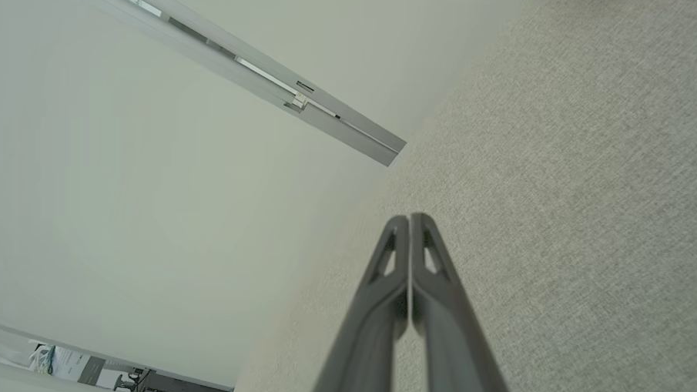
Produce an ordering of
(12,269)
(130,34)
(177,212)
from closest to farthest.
(130,34), (177,212), (12,269)

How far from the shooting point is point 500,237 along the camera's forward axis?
8.93 inches

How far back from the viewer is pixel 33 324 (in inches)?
47.57

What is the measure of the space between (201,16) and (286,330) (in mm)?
562

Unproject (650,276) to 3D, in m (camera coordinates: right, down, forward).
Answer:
(0.125, 0.034, 0.142)

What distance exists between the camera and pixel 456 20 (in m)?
0.682

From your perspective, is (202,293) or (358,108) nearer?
(358,108)

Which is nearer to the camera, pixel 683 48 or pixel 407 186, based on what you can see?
pixel 683 48

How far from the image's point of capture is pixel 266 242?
100.3 cm

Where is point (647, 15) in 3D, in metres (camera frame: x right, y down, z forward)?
(0.174, -0.106, 0.199)

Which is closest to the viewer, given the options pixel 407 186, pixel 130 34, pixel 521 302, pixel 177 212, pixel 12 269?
pixel 521 302

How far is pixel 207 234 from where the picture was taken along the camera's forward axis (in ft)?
3.268

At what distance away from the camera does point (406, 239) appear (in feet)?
0.307

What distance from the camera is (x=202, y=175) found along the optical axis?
897 millimetres

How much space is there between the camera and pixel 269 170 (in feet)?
2.899

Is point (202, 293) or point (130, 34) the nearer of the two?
point (130, 34)

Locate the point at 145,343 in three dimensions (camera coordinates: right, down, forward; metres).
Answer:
(-0.625, 0.459, 1.251)

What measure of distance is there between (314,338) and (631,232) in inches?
13.33

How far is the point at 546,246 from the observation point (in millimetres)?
194

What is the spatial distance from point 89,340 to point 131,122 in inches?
31.55

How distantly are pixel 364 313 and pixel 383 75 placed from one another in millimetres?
728

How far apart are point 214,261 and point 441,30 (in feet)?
2.595

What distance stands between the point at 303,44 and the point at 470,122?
19.31 inches
